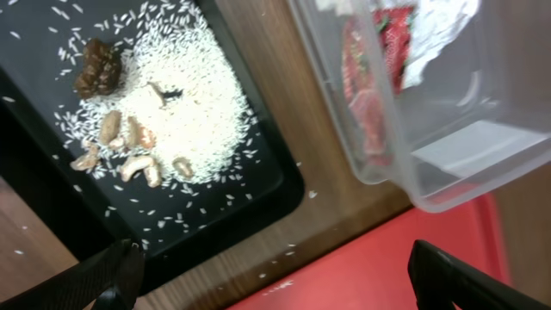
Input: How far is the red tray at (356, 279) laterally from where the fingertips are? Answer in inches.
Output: right by 3.7 in
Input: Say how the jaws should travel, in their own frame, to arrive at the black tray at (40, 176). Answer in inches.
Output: left by 7.3 in, down by 1.5 in, forward by 4.6 in
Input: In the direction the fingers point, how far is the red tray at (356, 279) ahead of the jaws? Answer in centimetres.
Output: 15.9 cm
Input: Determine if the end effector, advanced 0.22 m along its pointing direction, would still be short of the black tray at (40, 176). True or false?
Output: false
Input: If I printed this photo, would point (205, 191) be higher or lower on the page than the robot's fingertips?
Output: higher
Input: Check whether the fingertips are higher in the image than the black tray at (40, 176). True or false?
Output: false
